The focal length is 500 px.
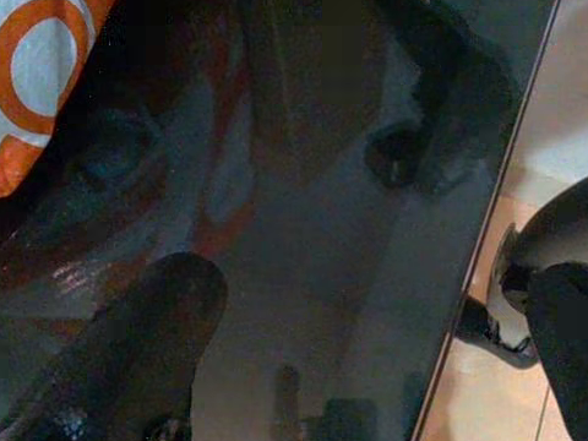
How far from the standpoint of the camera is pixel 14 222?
0.245m

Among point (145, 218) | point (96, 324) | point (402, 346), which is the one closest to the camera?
point (96, 324)

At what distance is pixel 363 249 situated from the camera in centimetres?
23.0

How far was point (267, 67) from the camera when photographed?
26.5 centimetres

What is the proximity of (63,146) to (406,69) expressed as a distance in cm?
17.7

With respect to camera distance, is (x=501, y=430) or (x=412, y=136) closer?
(x=412, y=136)

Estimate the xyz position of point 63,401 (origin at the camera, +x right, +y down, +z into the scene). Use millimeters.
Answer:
(-27, 22, 60)

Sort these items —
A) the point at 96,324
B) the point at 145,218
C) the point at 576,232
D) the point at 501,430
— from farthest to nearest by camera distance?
the point at 501,430
the point at 576,232
the point at 145,218
the point at 96,324

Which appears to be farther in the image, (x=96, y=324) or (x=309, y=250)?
(x=309, y=250)

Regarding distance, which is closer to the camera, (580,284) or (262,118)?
(580,284)

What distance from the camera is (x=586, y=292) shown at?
8.1 cm

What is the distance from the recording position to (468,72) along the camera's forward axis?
25.6 cm

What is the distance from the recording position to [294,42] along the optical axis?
26.8cm

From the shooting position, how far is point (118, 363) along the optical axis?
0.066 meters

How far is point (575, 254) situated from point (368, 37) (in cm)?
26.2

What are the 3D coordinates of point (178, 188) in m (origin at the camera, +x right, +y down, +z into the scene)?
(-0.056, -0.015, 0.246)

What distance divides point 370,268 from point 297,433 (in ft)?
0.255

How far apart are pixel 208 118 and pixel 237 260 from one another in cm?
7.6

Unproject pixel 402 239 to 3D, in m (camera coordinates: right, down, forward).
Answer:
(0.050, 0.009, 0.230)

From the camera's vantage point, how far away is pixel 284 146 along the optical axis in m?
0.249

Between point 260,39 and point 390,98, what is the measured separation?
0.076 metres

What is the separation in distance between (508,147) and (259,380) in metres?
0.162

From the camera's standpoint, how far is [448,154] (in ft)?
0.793
